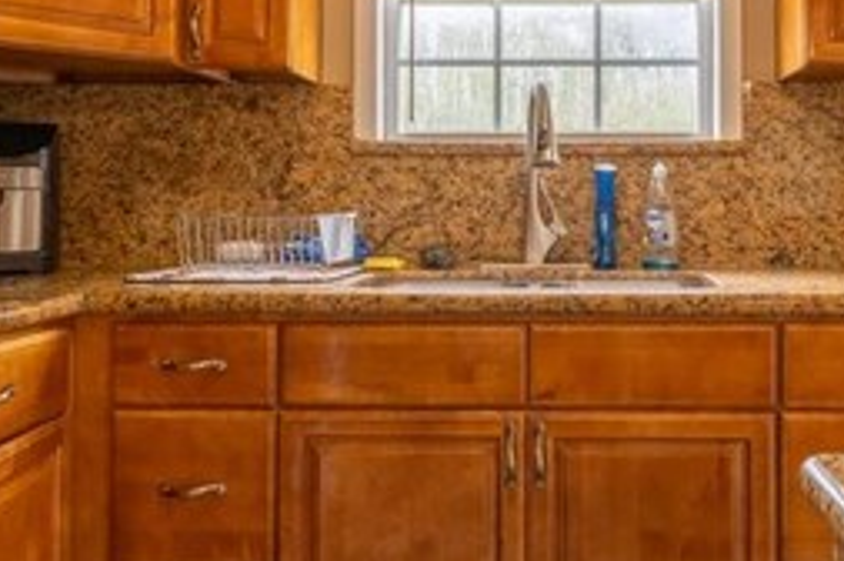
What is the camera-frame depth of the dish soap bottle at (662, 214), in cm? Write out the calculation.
Edge pixels: (659, 158), (659, 270)
Physical span parallel to the image plane ≈ 26.9 cm
Span in pixels = 270 - 158 = 112 px
Focal length ≈ 1080 px
Depth = focal length * physical span / span in pixels = 1080 * 26.9 / 112 = 259.4 cm
